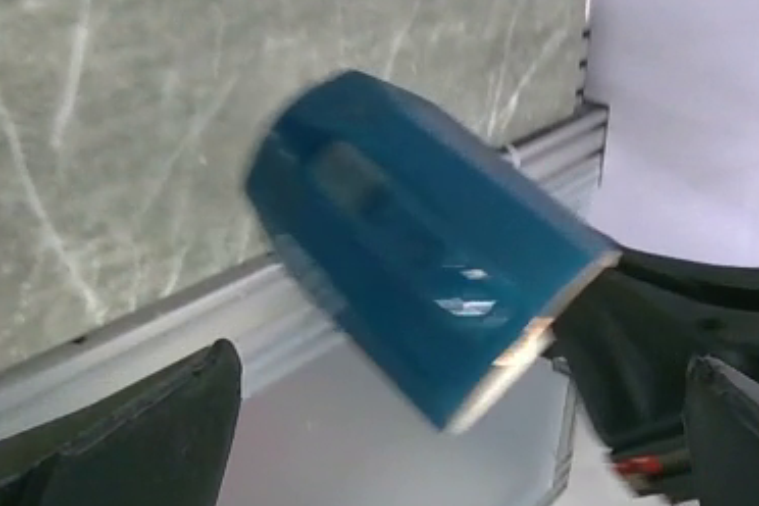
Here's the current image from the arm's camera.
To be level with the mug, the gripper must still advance 7 cm.
